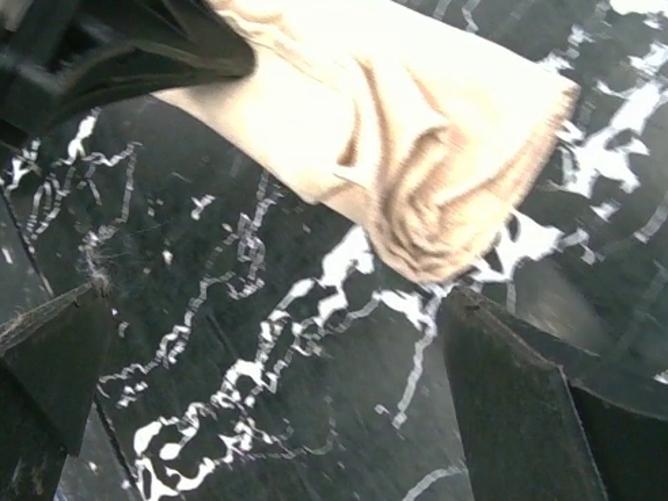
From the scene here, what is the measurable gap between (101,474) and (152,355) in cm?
9.0

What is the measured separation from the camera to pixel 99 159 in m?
0.320

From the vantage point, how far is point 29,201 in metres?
0.359

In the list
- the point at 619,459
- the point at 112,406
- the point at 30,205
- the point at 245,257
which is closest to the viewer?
the point at 619,459

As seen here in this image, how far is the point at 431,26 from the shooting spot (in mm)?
205

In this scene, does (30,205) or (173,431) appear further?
(30,205)

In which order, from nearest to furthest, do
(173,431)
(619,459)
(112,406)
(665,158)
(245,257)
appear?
(619,459), (665,158), (245,257), (173,431), (112,406)

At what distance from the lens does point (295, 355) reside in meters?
0.256

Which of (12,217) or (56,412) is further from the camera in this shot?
(12,217)

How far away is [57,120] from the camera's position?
0.189 metres

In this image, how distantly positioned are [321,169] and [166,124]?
10.7 centimetres

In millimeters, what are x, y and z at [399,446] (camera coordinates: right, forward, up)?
(25, 232, -75)

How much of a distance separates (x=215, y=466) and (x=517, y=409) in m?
0.217

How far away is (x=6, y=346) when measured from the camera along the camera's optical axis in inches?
3.83

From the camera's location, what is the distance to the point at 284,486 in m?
0.261

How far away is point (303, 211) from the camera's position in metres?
0.250

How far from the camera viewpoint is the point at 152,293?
0.302m

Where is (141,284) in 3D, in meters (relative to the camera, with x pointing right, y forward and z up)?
(-0.102, 0.306, -0.018)

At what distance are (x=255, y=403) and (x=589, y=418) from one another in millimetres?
209

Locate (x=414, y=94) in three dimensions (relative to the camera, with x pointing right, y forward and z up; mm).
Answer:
(28, 205, 54)

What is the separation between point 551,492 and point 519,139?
0.127 metres

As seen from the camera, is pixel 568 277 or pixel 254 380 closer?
pixel 568 277

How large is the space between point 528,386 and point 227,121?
19.2 centimetres
